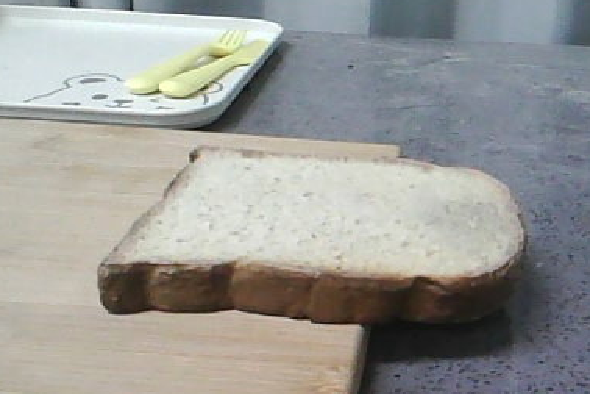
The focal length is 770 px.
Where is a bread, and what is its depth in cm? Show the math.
Location: (323, 235)
Opposite edges: (130, 229), (525, 247)
Apparent span = sqrt((525 - 130)**2 + (247 - 229)**2) = 395 px
True span ~ 13.6 cm
Depth = focal length * true span / apparent span = 770 * 13.6 / 395 = 26.5 cm
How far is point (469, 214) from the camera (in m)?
0.289
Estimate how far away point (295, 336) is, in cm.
24.2
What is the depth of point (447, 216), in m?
0.287
